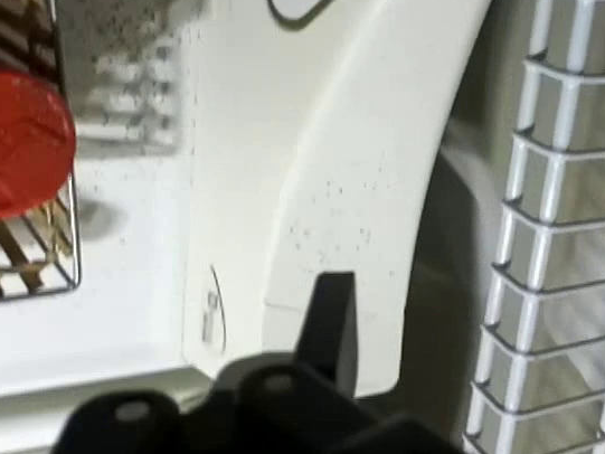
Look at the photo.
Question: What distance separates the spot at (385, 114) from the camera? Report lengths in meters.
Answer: ~0.46 m

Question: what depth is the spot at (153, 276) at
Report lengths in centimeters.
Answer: ~56 cm

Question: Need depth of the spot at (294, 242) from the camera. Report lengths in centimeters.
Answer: ~50 cm

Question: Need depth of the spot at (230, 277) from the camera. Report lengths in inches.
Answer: ~21 in

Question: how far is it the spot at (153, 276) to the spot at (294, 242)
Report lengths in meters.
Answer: ~0.11 m

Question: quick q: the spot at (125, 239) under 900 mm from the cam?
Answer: yes

